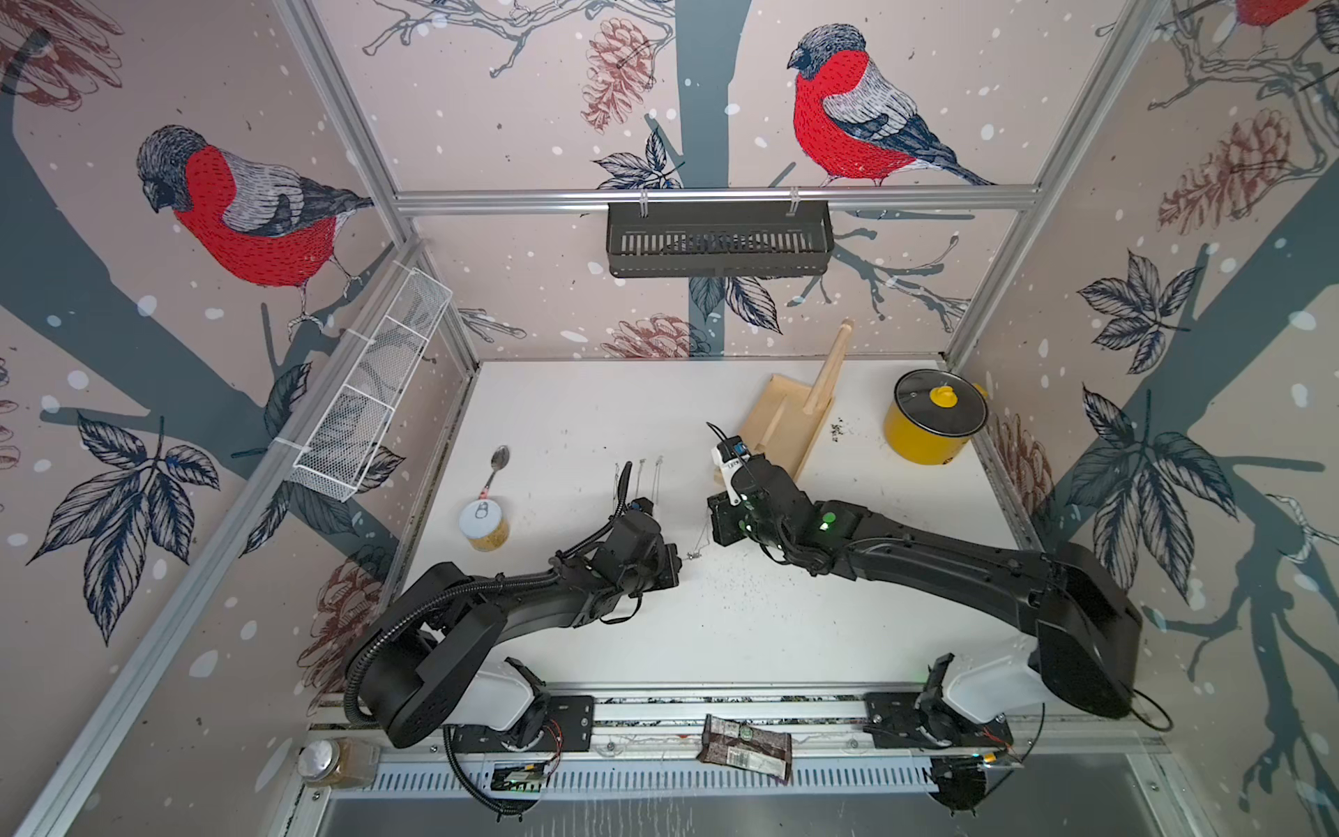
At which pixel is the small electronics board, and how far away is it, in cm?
(529, 778), 71.2 cm
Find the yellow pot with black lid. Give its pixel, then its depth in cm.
(934, 413), 96.9 cm
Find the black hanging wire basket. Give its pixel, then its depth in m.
(683, 238), 1.076 m
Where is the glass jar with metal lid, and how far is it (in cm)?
(330, 762), 63.0 cm
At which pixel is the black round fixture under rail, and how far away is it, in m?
(963, 787), 0.708 m
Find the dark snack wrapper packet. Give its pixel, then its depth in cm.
(740, 744), 71.7 cm
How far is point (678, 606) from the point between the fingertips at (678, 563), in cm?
7.0
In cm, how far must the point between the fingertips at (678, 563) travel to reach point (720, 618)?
11.5
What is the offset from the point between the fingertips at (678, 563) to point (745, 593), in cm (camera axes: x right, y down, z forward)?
11.7, 4.4, -2.2
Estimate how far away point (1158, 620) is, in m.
0.715
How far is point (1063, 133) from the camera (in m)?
0.860
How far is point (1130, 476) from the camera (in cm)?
74.5
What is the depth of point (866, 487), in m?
0.999
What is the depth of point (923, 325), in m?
1.203
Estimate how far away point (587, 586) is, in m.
0.634
